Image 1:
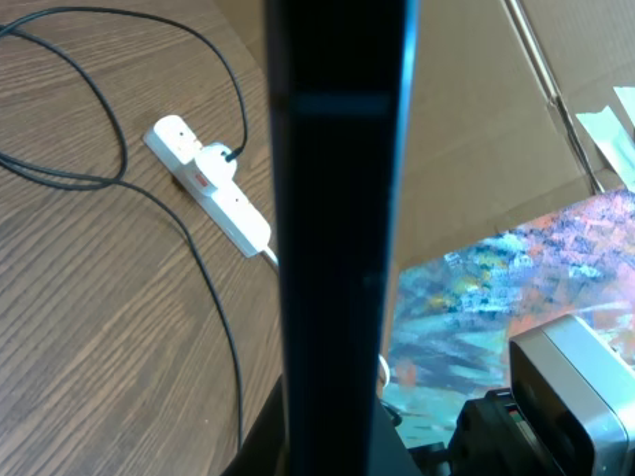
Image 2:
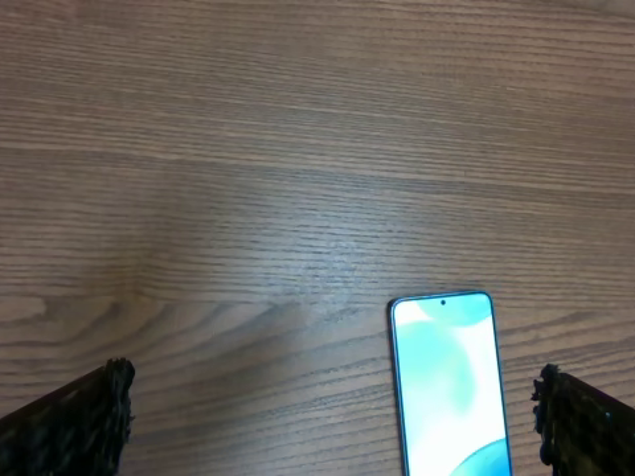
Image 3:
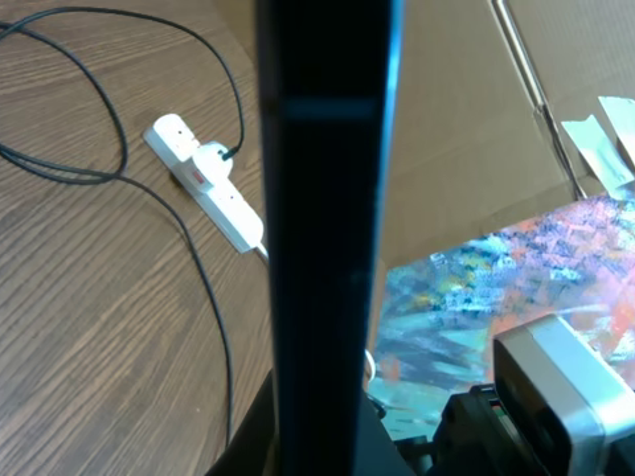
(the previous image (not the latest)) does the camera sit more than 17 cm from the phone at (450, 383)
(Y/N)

Y

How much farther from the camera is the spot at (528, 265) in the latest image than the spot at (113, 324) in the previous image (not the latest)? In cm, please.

73.5 cm

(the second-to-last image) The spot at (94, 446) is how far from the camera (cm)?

8.7 cm

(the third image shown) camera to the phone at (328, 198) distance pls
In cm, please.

4.4 cm

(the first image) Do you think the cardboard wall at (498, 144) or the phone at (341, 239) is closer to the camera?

The phone

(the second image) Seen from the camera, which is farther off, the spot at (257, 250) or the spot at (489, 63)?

The spot at (489, 63)

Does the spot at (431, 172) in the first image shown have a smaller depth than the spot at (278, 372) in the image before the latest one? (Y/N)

N

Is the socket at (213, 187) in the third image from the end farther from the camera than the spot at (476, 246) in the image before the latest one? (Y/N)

Y

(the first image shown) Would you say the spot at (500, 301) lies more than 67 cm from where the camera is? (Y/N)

Y

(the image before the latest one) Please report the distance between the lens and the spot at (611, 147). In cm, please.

34.0 cm

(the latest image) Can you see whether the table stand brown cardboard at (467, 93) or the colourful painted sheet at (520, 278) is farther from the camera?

The colourful painted sheet

